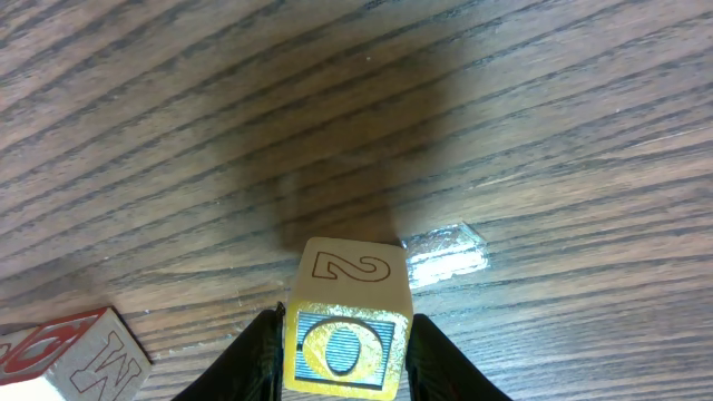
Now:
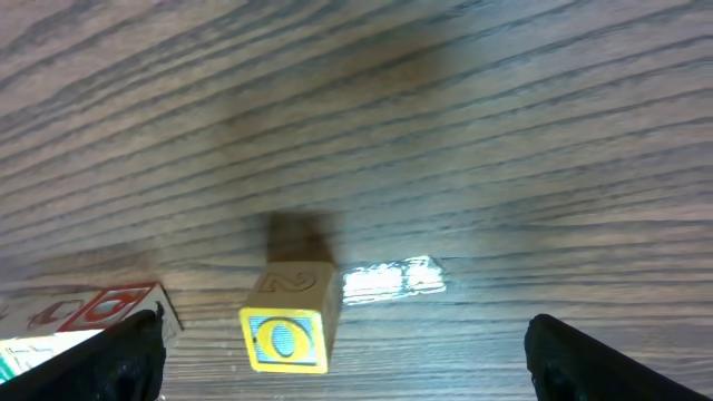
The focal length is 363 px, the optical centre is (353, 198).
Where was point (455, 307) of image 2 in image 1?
[502, 288]
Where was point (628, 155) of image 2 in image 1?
out of view
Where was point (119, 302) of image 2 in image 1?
[55, 340]
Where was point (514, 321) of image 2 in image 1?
[580, 296]
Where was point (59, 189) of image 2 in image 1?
out of view
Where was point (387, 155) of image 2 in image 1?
[392, 85]
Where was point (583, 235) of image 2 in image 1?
[669, 165]
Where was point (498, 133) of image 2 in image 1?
[545, 30]
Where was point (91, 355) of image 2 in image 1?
on the gripper
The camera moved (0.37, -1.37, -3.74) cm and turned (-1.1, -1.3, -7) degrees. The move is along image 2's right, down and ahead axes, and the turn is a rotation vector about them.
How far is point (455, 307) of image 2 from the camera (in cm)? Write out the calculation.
In image 1: (502, 288)
Lens distortion: small
Without the rotation = (502, 288) rotated by (1.1, 1.3, 7) degrees = (499, 299)
Parallax in x = 499 - 455 = 44 px
Pixels from centre = 499 - 353 = 146 px
Depth = (focal length × move right - pixels from centre × move ahead) / parallax = (363 × 0.37 - 146 × (-3.74)) / 44 = (134.31 - (-546.04)) / 44 = 680.35 / 44 = 15.5 cm
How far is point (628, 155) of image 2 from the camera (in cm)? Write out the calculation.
In image 1: out of view, so can't triangulate
Estimated depth ≈ 12.0 cm
